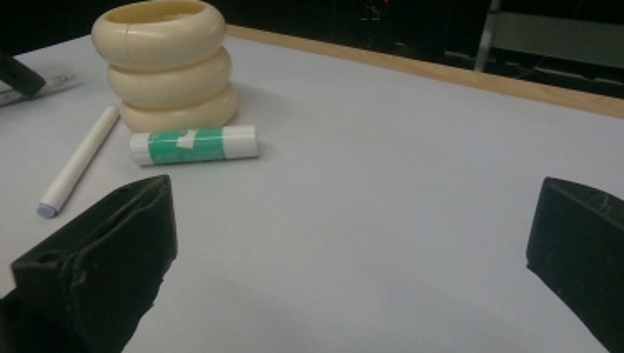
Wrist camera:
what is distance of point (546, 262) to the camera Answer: 8.3 cm.
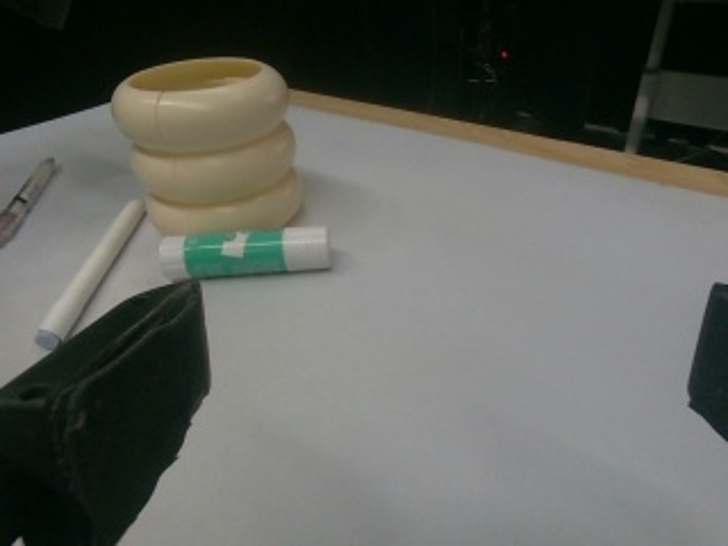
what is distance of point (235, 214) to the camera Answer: 30.8 cm.
